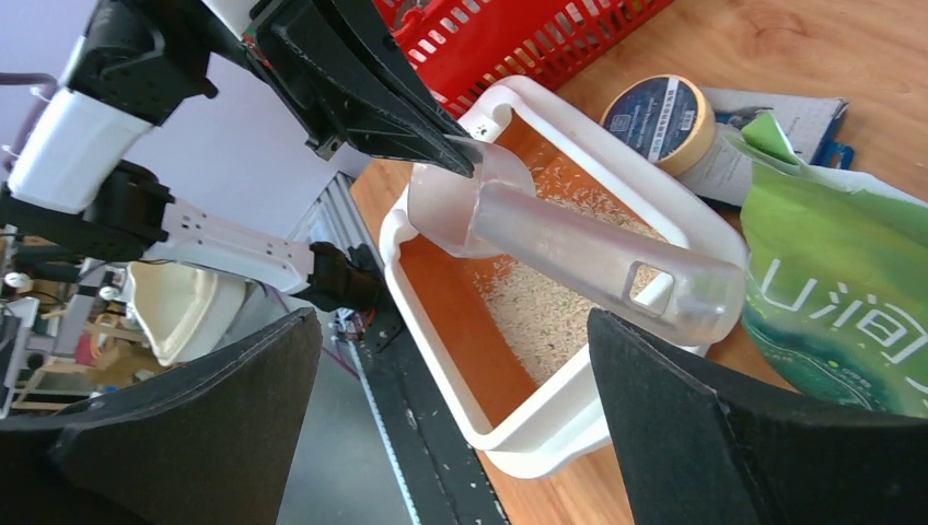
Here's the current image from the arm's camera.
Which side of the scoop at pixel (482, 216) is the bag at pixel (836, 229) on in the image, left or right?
Right.

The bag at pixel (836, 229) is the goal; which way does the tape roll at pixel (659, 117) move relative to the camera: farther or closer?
Closer.

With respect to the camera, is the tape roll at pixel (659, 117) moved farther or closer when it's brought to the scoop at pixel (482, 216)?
Closer.

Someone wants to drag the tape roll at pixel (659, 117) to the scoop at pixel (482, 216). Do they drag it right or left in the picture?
Left.

